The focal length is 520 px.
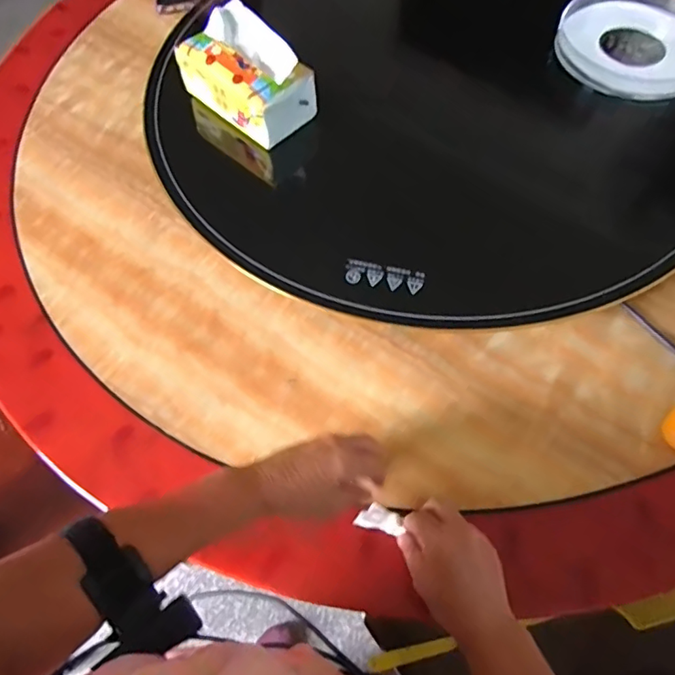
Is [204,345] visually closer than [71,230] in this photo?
Yes

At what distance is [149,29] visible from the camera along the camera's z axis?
82.1 cm

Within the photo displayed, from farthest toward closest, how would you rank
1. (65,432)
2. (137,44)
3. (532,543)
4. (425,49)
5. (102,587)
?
1. (425,49)
2. (137,44)
3. (65,432)
4. (532,543)
5. (102,587)

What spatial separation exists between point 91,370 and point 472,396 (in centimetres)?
41.2

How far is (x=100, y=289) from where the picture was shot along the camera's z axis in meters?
0.615

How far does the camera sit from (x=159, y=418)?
537mm

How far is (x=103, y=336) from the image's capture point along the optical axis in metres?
0.583

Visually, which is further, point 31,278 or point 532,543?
point 31,278

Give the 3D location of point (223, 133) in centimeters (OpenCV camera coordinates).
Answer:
(-15.3, -27.1, 69.6)

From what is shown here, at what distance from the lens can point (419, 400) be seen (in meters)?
0.542

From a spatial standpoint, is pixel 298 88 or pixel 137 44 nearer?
pixel 298 88

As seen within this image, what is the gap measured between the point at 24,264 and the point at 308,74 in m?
0.411

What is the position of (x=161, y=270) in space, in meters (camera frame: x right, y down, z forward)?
(-0.211, -0.080, 0.619)

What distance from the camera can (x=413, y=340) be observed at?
1.882 feet

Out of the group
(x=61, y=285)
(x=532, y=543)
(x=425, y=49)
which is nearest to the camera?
(x=532, y=543)

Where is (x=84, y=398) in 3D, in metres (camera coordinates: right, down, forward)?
(-0.266, 0.065, 0.539)

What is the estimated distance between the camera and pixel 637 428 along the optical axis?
522 millimetres

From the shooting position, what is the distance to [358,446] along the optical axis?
44.3 centimetres

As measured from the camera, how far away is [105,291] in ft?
2.011

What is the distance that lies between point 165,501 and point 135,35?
750 mm

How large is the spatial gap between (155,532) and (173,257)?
1.192 ft

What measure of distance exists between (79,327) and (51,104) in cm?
38.8

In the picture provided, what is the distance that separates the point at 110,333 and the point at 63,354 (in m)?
0.054
